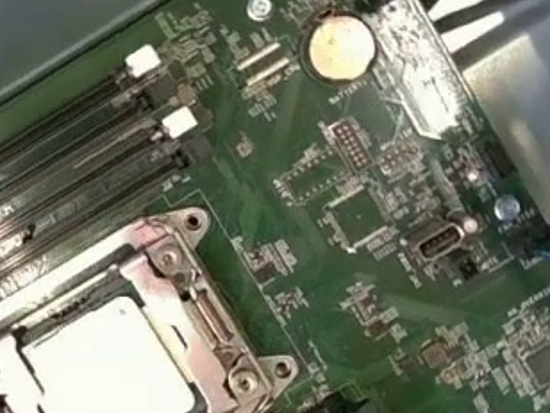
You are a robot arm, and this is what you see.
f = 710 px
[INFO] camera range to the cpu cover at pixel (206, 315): 22.2 centimetres
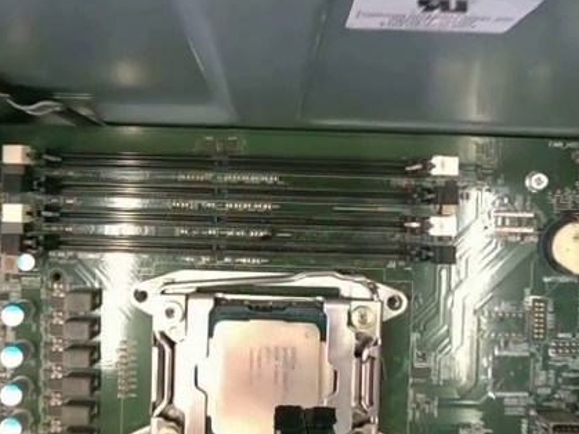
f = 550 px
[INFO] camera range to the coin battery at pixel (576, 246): 20.3 centimetres
